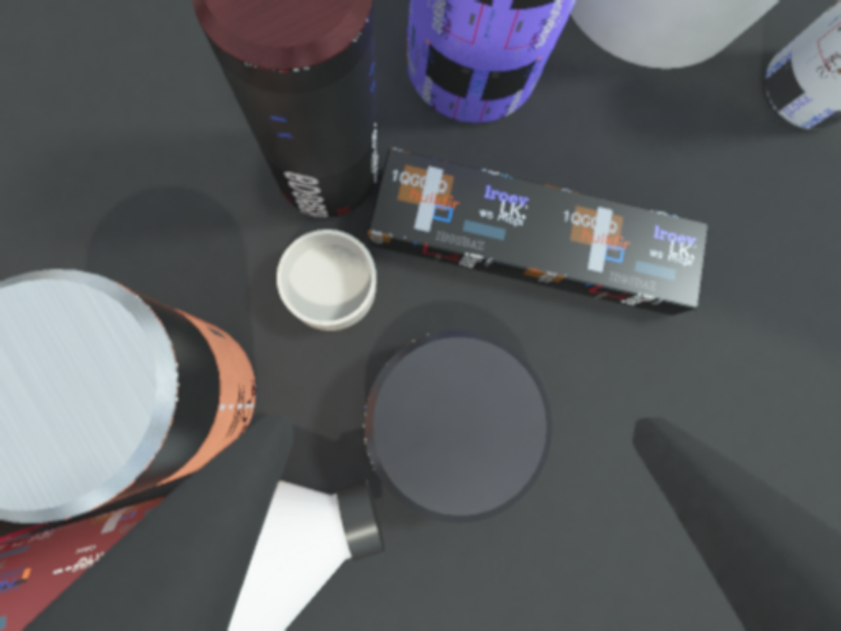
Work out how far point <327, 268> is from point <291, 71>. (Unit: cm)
13
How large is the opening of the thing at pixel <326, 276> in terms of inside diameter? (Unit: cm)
4
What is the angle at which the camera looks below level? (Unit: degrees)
80
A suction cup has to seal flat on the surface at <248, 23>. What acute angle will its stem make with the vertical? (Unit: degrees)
0
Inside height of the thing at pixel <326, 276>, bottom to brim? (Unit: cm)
2
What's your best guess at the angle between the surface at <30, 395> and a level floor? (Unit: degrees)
0
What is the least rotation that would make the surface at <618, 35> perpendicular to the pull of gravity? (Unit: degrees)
85
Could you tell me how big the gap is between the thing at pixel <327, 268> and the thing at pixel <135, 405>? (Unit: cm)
3
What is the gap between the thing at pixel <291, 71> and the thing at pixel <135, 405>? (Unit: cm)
7
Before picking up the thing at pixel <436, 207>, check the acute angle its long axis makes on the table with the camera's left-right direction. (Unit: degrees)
12
